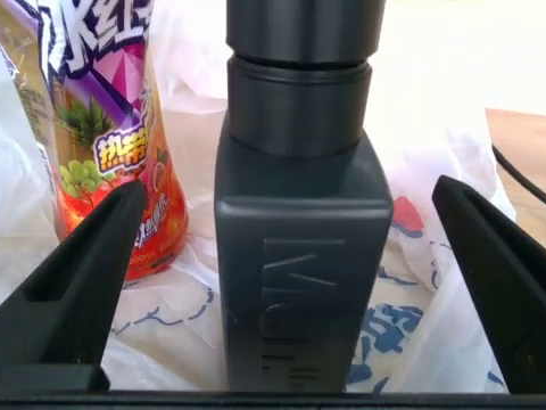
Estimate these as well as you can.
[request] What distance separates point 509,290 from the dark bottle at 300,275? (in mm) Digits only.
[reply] 47
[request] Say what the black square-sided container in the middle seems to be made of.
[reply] Dark plastic or glass
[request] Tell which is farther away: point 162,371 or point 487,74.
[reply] point 487,74
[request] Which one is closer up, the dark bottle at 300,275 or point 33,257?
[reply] dark bottle at 300,275
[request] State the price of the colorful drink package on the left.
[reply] Can't tell from the photo
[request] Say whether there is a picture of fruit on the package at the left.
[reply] Yes, the package at the left has fruit pictured on it.
